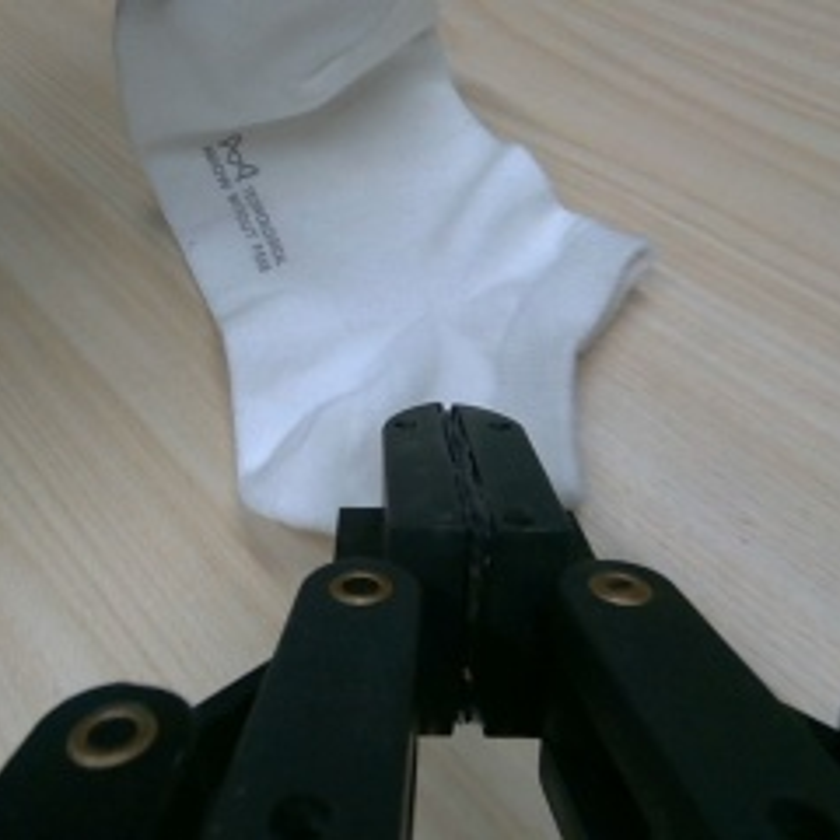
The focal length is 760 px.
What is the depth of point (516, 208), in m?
0.170
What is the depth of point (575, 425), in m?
0.145
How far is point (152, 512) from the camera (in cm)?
14.9
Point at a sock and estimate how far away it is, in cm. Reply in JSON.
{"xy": [411, 285], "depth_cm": 16.6}
